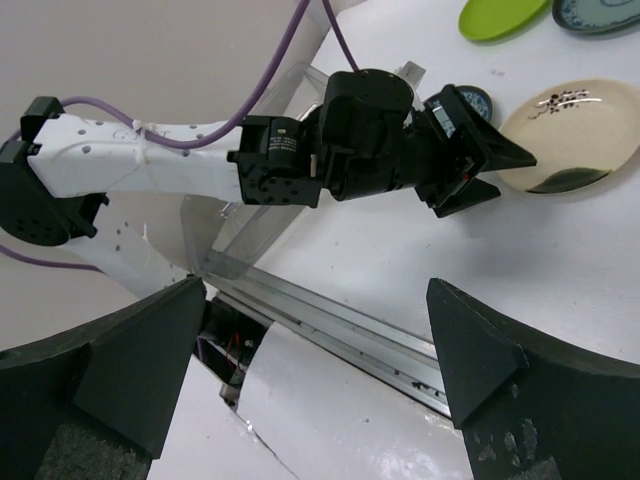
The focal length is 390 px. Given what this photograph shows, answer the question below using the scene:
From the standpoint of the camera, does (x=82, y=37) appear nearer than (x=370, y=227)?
No

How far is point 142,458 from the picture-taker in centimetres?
10.3

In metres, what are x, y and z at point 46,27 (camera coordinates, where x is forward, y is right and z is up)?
(0.699, -0.508, 0.377)

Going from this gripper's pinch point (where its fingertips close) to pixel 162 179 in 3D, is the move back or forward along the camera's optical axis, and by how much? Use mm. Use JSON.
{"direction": "forward", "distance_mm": 199}

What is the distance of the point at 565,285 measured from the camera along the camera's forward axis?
14.58 inches

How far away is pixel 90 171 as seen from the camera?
1.099ft

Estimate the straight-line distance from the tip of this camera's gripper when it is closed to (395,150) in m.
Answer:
0.219

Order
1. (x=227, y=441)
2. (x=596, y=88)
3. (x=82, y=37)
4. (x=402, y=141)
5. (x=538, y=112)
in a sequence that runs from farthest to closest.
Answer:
(x=82, y=37), (x=227, y=441), (x=538, y=112), (x=596, y=88), (x=402, y=141)

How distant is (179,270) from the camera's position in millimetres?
578

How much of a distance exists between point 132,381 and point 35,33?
33.71 inches

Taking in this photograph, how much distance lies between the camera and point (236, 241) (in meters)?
0.688

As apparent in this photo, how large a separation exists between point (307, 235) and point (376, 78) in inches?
15.32

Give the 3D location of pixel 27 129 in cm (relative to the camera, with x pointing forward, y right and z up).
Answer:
(34.9, -27.1, 9.7)

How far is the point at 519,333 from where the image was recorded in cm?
9.1

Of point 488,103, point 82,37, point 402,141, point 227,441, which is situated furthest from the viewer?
point 82,37

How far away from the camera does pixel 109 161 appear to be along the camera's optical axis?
328 mm

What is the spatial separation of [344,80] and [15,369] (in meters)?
0.287

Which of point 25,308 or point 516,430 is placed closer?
point 516,430

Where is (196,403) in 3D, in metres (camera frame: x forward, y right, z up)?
(0.671, -0.228, -0.286)

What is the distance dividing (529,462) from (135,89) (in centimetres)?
92.0

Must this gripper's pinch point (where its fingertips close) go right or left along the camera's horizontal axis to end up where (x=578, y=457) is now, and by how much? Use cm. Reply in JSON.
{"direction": "right", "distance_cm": 4.6}

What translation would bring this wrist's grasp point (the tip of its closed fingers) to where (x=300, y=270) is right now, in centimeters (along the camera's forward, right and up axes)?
(49.7, -4.1, -3.6)

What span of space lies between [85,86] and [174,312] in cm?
81.6

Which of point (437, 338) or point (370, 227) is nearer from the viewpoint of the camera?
point (437, 338)

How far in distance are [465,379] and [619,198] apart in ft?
1.202

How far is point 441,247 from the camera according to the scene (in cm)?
48.4

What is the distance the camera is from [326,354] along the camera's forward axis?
52.1cm
